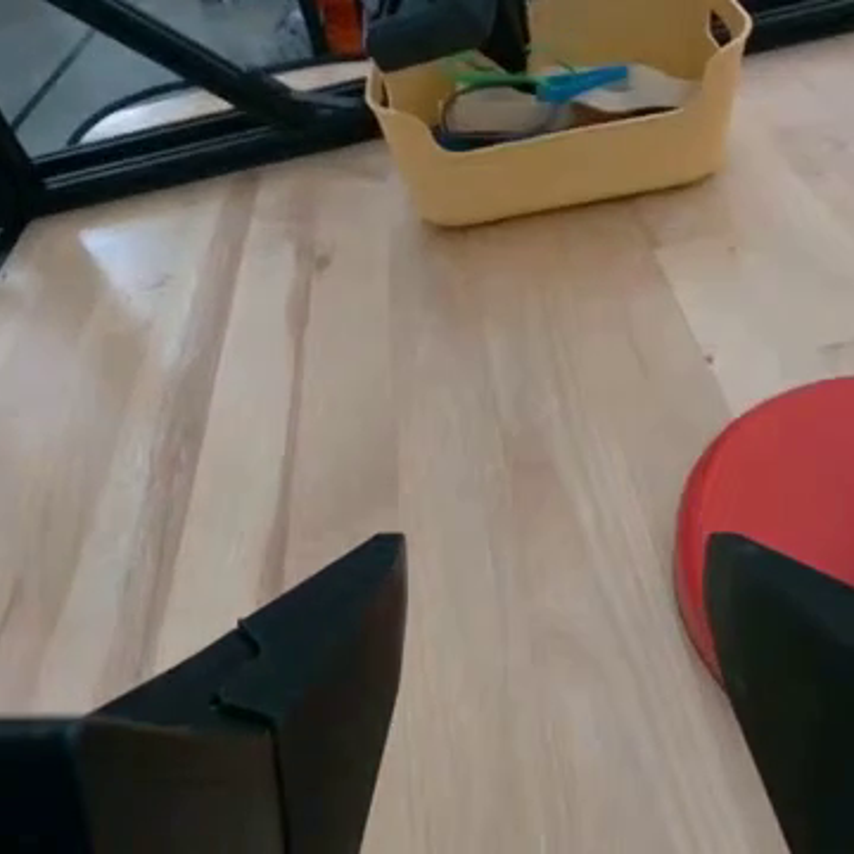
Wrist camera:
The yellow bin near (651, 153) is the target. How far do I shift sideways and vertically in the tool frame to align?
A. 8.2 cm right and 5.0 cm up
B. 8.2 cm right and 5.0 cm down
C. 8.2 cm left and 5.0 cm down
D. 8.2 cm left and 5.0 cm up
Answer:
A
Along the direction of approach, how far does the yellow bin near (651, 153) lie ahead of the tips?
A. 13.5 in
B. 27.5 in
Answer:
A
